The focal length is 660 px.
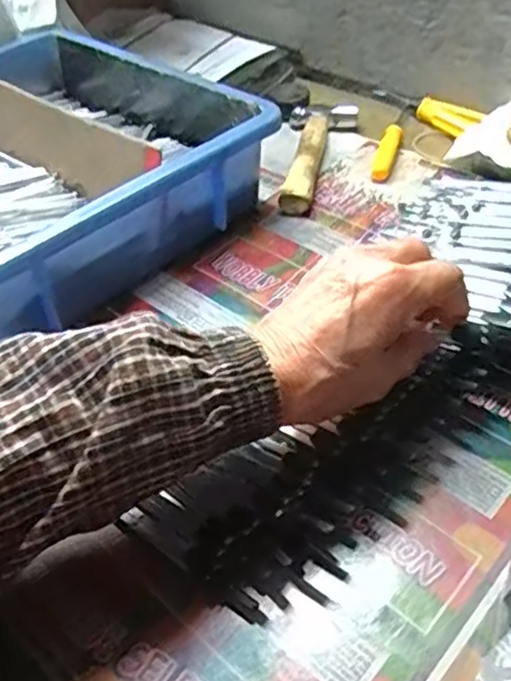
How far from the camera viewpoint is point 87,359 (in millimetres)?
256

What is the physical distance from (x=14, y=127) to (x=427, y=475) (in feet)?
1.345

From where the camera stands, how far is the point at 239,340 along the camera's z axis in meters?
0.282

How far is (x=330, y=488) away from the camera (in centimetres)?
33.3

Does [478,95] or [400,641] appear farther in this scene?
[478,95]

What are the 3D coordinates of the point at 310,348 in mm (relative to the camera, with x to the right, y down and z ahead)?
(23, 4, 282)

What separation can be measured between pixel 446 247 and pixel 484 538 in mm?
201

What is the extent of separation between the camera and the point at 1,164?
526 millimetres

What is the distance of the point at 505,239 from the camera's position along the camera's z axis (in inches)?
16.87

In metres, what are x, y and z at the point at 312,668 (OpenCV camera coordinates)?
(0.024, 0.139, 0.274)

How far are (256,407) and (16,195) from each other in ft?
0.999

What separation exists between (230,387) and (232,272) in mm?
212

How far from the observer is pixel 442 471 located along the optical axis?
1.125 feet

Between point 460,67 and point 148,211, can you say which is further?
point 460,67

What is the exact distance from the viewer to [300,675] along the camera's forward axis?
27.2 cm

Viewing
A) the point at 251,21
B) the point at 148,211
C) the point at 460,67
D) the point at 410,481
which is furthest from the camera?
the point at 251,21

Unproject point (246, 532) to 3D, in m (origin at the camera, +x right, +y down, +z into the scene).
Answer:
(-0.004, 0.088, 0.299)

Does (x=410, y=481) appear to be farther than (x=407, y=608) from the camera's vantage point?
Yes

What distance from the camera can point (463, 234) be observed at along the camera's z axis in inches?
17.39

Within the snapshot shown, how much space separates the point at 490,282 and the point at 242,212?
19.6 centimetres

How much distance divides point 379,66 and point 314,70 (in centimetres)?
7.6

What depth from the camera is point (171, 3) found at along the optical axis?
73.7cm

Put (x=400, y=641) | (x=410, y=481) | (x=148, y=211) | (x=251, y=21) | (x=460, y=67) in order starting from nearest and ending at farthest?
(x=400, y=641), (x=410, y=481), (x=148, y=211), (x=460, y=67), (x=251, y=21)
